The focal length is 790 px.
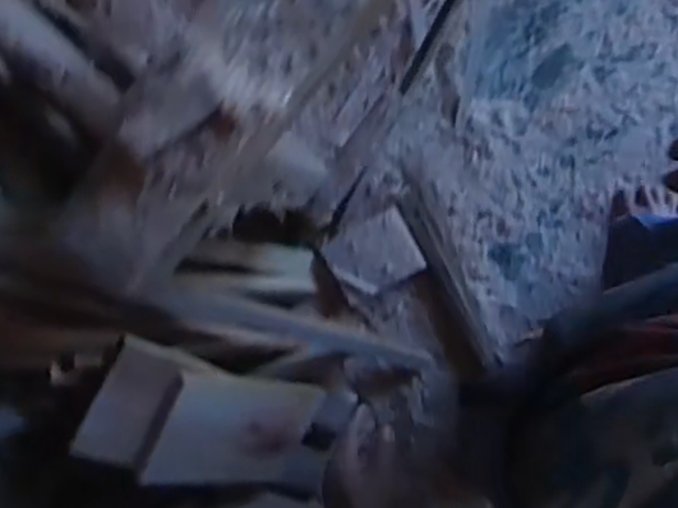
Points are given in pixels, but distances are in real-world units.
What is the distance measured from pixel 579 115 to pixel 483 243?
28.4cm

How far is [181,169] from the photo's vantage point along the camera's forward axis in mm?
835

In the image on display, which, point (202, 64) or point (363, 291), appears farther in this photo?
point (363, 291)

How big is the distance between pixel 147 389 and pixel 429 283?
0.54m

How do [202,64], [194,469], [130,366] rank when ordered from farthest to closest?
1. [194,469]
2. [130,366]
3. [202,64]

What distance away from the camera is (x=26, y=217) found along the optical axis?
1.25 metres

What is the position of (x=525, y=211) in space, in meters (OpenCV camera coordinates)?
(0.340, -0.078, 1.427)

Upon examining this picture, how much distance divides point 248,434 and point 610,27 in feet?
3.14

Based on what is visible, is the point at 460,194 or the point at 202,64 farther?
the point at 460,194

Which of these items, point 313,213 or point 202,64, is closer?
point 202,64

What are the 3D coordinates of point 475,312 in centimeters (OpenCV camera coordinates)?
(25.0, 10.6, 143.4)

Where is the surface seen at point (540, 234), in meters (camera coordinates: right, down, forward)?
(0.366, -0.036, 1.421)

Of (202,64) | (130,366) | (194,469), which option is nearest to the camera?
(202,64)

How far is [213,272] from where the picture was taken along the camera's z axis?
1391 mm

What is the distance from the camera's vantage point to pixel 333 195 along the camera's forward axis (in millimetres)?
1231

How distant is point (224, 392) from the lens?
133.8 cm

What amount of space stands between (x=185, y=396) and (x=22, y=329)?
275mm

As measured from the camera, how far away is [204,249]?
1.38 metres

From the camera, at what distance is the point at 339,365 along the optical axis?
148.1cm

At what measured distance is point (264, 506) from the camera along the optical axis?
1.44 metres

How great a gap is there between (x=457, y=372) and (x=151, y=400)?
0.55m

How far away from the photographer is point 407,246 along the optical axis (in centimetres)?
140.4

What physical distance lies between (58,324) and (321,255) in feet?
1.50
